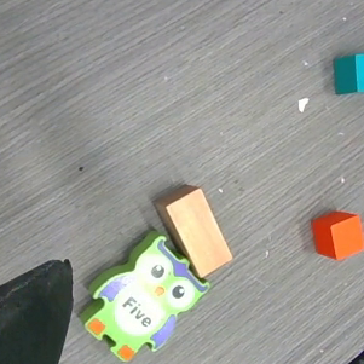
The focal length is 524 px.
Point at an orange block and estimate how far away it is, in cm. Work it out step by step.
Position in the image: (340, 234)
Opposite edges: (336, 211), (342, 260)
Apparent size = sqrt((342 - 336)^2 + (260 - 211)^2) = 49 px
True size ≈ 3.3 cm
Distance = focal length * true size / apparent size = 524 * 3.3 / 49 = 35.3 cm
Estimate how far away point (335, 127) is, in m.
0.370
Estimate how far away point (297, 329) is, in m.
0.379
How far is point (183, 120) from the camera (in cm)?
32.5
